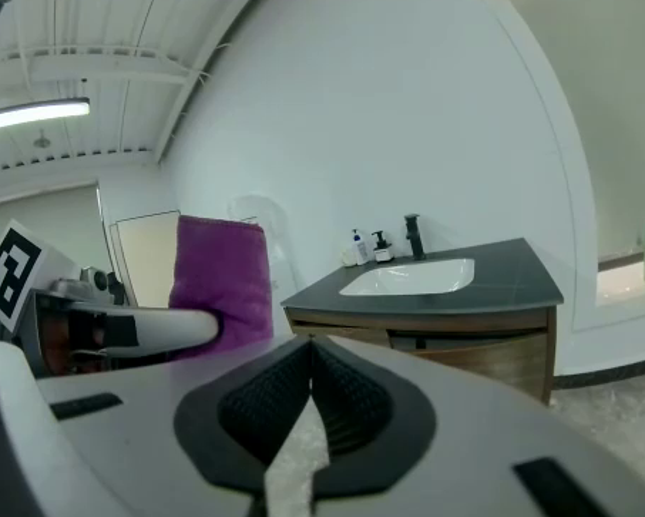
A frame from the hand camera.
measured depth of the sink cabinet near 477,343 (metres): 0.43
measured depth of the spot at 494,220 (metres): 0.69
measured depth of the spot at 486,197 (metres): 0.69
measured depth of the spot at 359,181 (metres): 0.98
measured depth of the spot at 157,228 (metres): 2.47
measured depth of the spot at 425,211 (metres): 0.84
viewer distance to the spot at 392,305 (metres): 0.56
